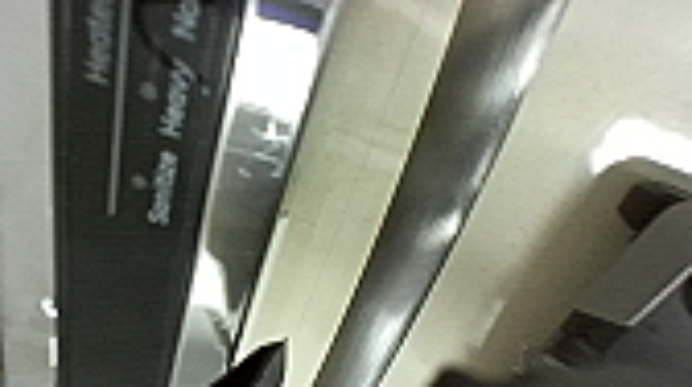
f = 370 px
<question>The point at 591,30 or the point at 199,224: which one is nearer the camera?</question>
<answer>the point at 199,224</answer>
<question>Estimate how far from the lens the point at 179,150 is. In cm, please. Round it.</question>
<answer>14 centimetres</answer>
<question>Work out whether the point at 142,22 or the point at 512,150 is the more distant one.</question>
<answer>the point at 512,150</answer>
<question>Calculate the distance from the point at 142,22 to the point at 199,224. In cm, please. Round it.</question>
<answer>8 centimetres</answer>
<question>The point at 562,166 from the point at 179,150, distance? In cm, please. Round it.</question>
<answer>72 centimetres</answer>
